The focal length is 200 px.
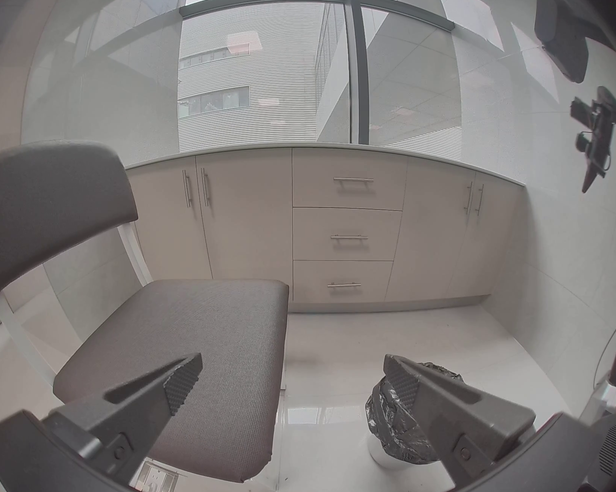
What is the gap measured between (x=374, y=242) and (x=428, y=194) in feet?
1.012

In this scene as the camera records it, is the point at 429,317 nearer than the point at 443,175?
No

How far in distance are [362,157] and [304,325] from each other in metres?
0.772

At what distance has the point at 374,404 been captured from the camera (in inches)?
12.75

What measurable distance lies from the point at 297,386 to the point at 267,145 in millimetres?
879

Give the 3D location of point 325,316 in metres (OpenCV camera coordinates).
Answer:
(0.094, 0.360, 0.968)

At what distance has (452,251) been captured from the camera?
2.757ft

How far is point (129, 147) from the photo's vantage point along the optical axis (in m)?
0.644

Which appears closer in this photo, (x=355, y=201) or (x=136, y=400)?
(x=136, y=400)

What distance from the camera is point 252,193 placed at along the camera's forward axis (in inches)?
27.82

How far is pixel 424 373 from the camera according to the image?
0.214 ft

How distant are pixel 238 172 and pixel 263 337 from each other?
0.610 m

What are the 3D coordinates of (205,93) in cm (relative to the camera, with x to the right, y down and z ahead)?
(-61.2, -97.8, 95.6)

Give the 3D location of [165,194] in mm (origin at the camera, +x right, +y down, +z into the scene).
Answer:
(-573, -224, 665)

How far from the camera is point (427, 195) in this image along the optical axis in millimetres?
746

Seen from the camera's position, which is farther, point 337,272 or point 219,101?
point 219,101

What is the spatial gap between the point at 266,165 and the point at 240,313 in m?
0.549

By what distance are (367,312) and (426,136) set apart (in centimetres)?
115.6

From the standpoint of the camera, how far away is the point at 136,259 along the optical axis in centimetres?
37.4

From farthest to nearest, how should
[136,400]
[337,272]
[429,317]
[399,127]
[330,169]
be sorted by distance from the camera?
[399,127], [429,317], [337,272], [330,169], [136,400]

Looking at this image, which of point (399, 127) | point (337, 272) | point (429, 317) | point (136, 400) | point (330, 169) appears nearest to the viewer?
point (136, 400)

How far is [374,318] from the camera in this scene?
0.961 metres

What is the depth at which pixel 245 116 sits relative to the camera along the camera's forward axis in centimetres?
102.9
